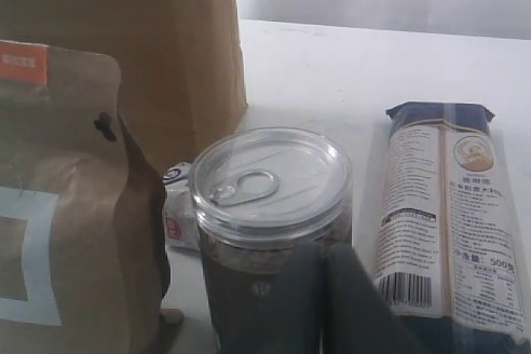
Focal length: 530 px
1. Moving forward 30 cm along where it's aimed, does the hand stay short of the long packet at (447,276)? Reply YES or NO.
NO
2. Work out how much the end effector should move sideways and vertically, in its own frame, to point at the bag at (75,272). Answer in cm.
Left 11.5 cm and down 7.2 cm
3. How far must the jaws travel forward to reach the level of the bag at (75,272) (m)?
Roughly 0.113 m
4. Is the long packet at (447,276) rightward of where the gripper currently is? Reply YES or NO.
YES
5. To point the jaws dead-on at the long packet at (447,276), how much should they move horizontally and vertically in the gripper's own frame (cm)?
Right 7.6 cm and down 11.6 cm
